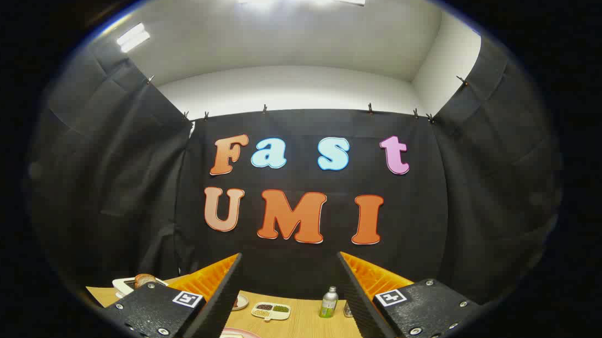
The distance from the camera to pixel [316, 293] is 30 inches.
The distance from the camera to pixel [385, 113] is 51 inches.
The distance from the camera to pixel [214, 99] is 82 inches.
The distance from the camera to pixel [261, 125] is 52 inches.
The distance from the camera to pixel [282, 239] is 36 inches.
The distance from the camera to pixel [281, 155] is 45 inches.
